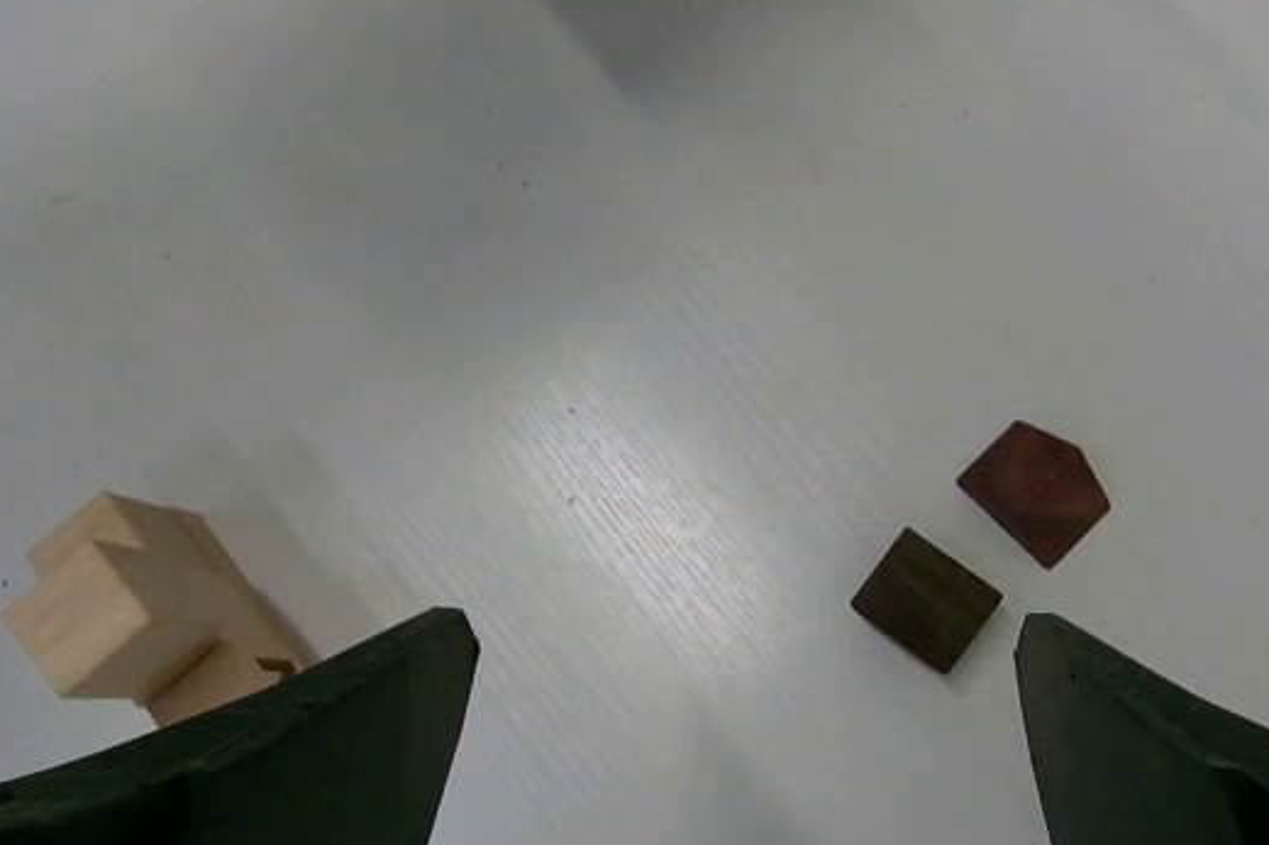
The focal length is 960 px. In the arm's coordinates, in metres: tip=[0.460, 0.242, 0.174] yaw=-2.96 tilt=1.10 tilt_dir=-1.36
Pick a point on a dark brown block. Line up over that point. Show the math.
Dark brown block: at (921, 597)
Spot straight below the gripper: (788, 682)
Gap right in the image ≈ 0.041 m
Gap up in the image ≈ 0.024 m
Image right, in the arm's axes = (cos(yaw), sin(yaw)) = (cos(-2.96), sin(-2.96)) = (-0.984, -0.181)
Image up, in the arm's axes = (-sin(yaw), cos(yaw)) = (0.181, -0.984)
Move = gap right · image right + gap up · image up = 0.041 · (-0.984, -0.181) + 0.024 · (0.181, -0.984) = (-0.036, -0.031) m
Goal = tip + move = (0.460, 0.242) + (-0.036, -0.031) = (0.424, 0.211) m
Distance to move = √((-0.036)² + (-0.031)²) = 0.048 m
Lined up before moving (within 0.02 m)? 0.048 ≥ 0.02, so no
